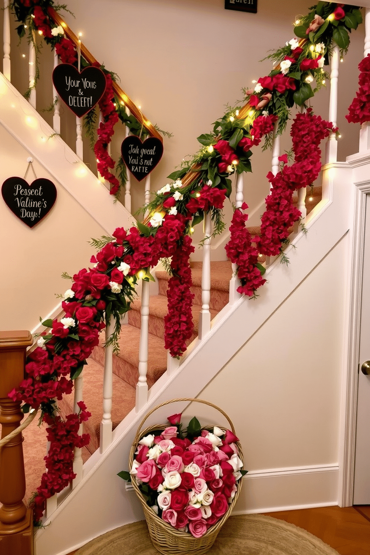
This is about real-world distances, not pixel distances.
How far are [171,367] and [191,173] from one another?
3.09 feet

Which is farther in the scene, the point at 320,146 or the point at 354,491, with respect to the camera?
the point at 320,146

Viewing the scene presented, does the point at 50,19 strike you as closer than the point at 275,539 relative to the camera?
No

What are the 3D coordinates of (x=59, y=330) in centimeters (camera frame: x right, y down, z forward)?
(-52, 22, 186)

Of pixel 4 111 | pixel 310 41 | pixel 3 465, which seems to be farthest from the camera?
pixel 4 111

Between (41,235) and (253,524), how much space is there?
7.87ft

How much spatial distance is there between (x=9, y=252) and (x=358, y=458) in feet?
8.76

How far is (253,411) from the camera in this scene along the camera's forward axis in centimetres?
236

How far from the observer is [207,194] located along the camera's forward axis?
2086 millimetres

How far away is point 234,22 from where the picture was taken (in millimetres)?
4242

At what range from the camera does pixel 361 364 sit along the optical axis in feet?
8.03

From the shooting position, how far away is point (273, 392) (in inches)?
93.8

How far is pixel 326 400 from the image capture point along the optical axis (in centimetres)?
246

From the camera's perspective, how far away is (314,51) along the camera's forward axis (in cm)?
218

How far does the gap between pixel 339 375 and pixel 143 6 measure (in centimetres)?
347

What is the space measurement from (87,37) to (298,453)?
3.58 meters

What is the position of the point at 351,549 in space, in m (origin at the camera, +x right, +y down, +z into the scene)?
(0.77, 1.25, 2.08)

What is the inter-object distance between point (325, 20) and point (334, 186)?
794 mm

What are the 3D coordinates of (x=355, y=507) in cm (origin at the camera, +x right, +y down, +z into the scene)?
(93, 126, 246)

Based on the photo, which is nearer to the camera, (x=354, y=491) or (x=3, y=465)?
(x=3, y=465)

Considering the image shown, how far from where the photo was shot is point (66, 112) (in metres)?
3.71

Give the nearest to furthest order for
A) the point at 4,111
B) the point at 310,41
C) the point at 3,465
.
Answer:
1. the point at 3,465
2. the point at 310,41
3. the point at 4,111

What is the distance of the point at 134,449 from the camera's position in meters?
2.06
